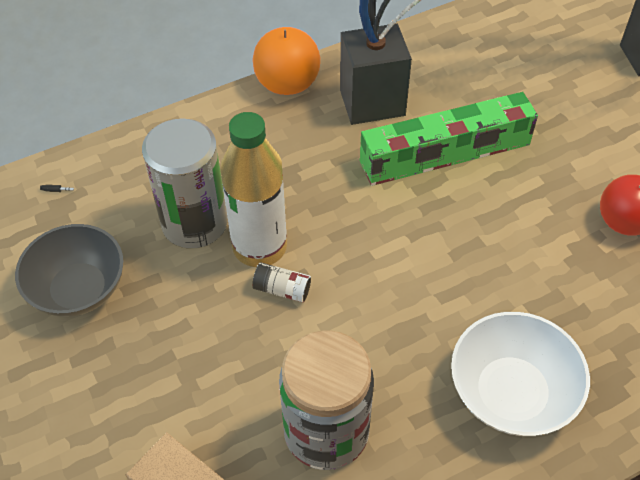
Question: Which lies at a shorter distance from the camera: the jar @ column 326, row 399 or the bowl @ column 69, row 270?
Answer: The jar.

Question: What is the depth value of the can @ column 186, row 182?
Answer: 0.788 m.

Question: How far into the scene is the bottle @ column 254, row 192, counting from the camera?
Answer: 0.767 m.

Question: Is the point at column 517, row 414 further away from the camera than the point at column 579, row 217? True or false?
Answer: False.

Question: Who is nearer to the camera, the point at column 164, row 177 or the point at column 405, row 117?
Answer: The point at column 164, row 177.

